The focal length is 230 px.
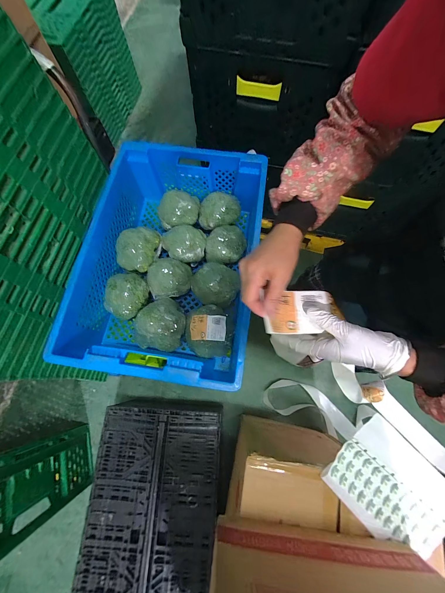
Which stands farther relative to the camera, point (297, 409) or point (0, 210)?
point (297, 409)

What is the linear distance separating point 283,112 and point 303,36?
0.154 metres

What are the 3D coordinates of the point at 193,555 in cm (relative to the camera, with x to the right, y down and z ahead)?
(-8.3, 73.8, 65.8)

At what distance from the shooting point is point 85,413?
965 millimetres

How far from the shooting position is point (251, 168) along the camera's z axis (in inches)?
24.80

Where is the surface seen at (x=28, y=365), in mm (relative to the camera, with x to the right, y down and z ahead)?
(-442, 158, 525)

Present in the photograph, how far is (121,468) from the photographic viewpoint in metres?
0.731

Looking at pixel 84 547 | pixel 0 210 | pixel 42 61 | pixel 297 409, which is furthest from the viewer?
pixel 297 409

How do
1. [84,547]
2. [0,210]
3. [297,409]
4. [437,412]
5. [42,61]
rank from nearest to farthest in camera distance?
[437,412], [0,210], [42,61], [84,547], [297,409]

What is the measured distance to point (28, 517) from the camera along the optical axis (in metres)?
0.612

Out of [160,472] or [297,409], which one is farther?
[297,409]

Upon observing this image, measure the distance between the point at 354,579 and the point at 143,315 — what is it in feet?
1.856

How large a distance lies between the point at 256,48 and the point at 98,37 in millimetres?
1236

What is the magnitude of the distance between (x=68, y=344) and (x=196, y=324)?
287 millimetres

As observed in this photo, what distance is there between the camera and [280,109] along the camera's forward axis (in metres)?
0.628

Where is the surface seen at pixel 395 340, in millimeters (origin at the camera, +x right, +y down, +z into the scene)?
(214, 55, 284)

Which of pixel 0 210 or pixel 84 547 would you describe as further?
pixel 84 547

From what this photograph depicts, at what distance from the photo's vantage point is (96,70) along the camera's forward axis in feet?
4.026

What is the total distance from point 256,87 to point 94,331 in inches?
29.85

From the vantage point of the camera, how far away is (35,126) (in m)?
0.461

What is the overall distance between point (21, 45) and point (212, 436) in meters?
1.036

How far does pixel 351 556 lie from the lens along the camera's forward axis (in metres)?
0.374

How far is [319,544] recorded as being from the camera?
0.391 m
